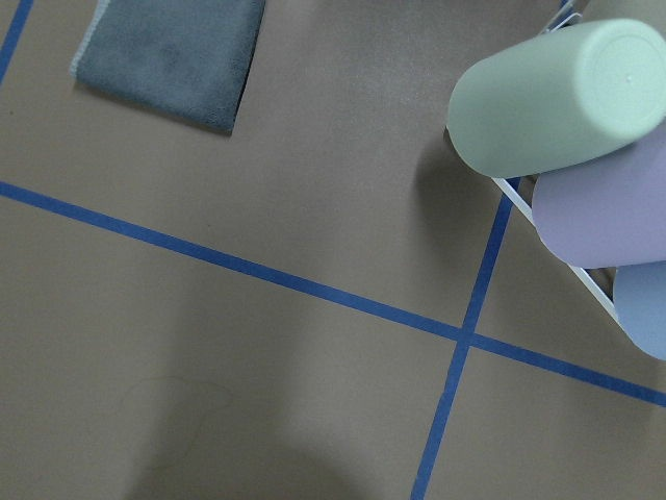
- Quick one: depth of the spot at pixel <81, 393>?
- It's roughly 35.3 centimeters from the lens.
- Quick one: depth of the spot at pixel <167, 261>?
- Roughly 35.9 centimeters from the viewpoint.
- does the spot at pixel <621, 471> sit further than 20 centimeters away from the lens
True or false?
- True
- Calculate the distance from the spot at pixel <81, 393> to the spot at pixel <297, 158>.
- Best guess: 23.5 centimeters.
